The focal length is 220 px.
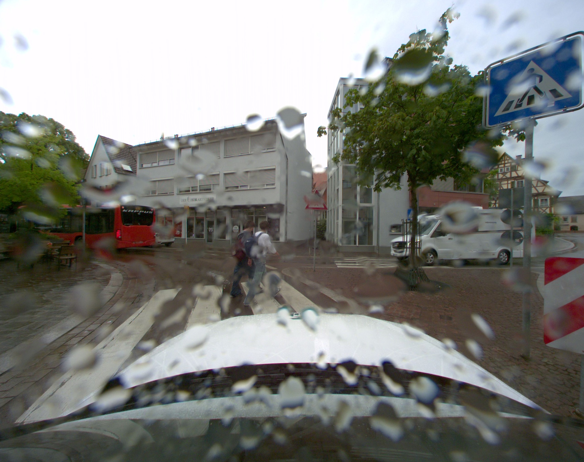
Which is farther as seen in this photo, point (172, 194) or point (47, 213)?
point (172, 194)

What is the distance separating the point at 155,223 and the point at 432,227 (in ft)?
57.1

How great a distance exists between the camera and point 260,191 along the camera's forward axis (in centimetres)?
1640

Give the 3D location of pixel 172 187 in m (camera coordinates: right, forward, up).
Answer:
(-11.19, 19.81, 3.77)

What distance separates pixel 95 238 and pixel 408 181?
17.3m

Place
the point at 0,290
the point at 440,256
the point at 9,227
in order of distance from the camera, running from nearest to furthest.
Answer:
the point at 0,290
the point at 440,256
the point at 9,227

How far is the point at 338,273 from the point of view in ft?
25.1

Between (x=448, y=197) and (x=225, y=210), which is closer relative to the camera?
(x=448, y=197)

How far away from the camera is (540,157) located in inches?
87.0

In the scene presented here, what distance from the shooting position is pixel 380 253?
15.0 m

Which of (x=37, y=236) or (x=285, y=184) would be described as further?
(x=285, y=184)

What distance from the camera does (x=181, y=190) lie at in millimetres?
16420

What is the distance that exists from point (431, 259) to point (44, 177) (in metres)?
18.5

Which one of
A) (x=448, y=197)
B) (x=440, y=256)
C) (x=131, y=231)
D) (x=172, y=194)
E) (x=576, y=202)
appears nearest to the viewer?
(x=440, y=256)

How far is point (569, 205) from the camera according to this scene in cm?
7344

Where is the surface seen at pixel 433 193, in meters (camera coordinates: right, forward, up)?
(10.03, 15.97, 2.58)

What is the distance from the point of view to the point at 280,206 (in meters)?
16.9

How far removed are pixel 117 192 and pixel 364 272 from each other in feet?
88.9

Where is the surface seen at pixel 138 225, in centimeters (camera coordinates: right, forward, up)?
(-999, 1381, 28)

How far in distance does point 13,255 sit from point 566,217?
122 m

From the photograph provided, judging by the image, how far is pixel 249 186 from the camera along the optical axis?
55.7 feet

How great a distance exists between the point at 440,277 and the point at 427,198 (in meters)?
10.8

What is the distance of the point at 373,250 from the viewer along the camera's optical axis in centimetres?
1628
